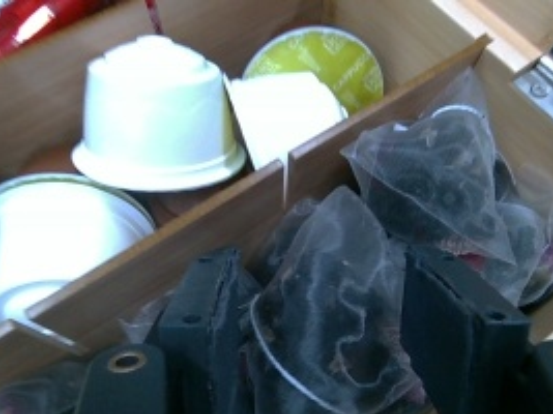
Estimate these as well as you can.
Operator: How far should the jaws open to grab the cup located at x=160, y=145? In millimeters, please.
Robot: About 40 millimeters
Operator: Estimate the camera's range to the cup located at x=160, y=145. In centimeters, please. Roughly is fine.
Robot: About 12 centimeters
